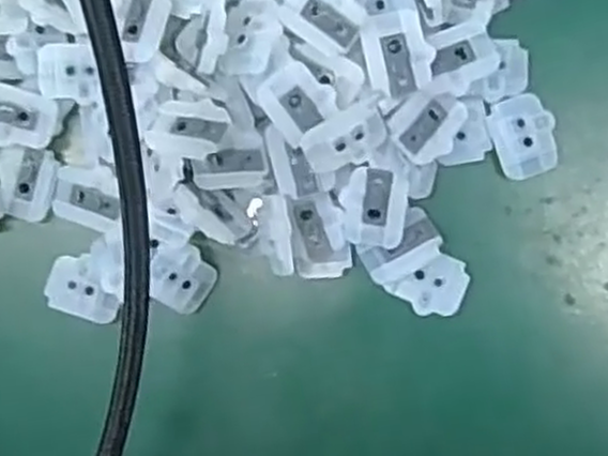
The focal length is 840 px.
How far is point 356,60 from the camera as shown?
0.216 meters

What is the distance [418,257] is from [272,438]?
6.7cm

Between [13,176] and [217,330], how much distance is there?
0.246 ft

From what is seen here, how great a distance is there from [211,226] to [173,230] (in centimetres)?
1.1

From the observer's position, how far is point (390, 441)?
0.785 ft

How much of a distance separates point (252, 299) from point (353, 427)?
0.150 feet

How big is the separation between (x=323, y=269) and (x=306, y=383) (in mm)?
34

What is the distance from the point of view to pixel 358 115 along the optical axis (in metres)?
0.211

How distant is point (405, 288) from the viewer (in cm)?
23.1

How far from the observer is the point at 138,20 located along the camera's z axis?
8.67 inches

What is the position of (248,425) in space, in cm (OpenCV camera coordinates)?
(-1.6, 5.6, 24.4)

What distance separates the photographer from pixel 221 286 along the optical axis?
242 mm

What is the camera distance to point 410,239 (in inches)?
8.96

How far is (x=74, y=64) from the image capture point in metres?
0.229

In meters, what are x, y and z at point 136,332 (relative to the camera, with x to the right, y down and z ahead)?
(-0.038, 0.023, 0.189)

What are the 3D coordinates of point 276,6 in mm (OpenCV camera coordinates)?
(-7, -58, 217)

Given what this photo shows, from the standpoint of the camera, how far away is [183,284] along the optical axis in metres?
0.232
